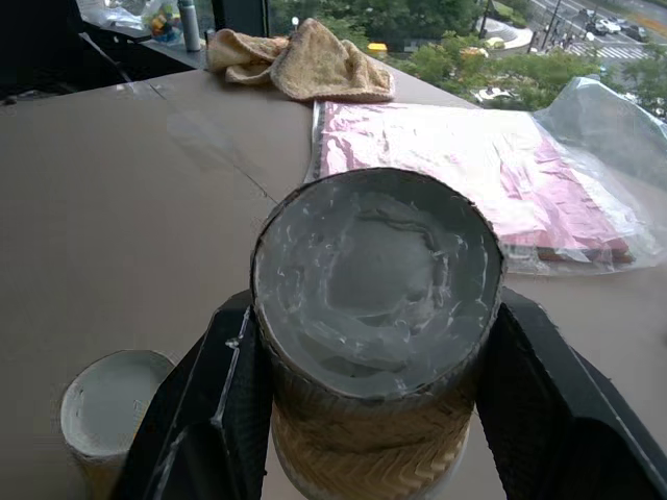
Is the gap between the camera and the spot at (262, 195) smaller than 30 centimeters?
no
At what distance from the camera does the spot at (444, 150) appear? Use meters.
0.422
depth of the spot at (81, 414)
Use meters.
0.158
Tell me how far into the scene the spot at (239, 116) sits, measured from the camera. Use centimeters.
50.2
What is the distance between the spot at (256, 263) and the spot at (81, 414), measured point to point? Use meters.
0.130
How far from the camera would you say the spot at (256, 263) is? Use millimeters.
78
